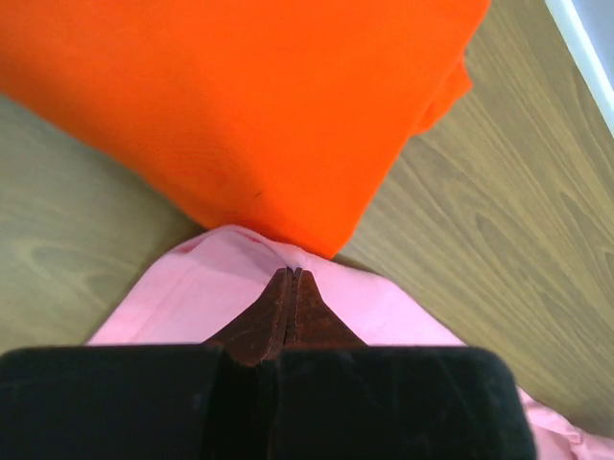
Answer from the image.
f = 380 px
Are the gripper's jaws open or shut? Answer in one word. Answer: Shut
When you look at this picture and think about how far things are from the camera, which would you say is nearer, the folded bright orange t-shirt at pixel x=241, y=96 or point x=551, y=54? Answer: folded bright orange t-shirt at pixel x=241, y=96
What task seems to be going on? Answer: The gripper seems to be handling or sorting pieces of cloth on a wood-grain surface.
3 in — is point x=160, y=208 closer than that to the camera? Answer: No.
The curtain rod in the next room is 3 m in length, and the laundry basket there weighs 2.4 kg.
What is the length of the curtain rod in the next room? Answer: The curtain rod in the next room is 3 m long.
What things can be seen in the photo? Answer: Orange cloth, pink cloth, wood-grain surface, pale-edged object, dark gripper
